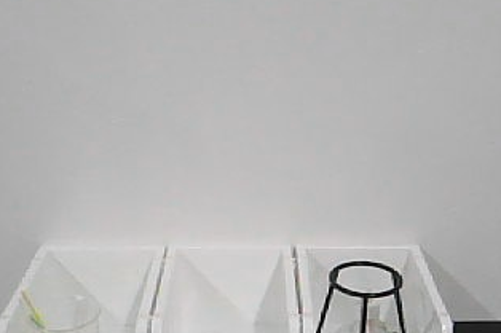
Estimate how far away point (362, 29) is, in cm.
87.5
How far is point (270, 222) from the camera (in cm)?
96.9
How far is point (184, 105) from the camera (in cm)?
90.6
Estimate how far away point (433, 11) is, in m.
0.871
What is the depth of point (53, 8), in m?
0.863
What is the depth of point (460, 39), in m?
0.881
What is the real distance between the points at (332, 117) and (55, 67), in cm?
32.1
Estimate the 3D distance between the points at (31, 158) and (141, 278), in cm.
19.4
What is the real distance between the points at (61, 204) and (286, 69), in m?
0.315
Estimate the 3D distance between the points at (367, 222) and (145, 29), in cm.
34.7
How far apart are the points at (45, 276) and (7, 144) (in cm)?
16.2
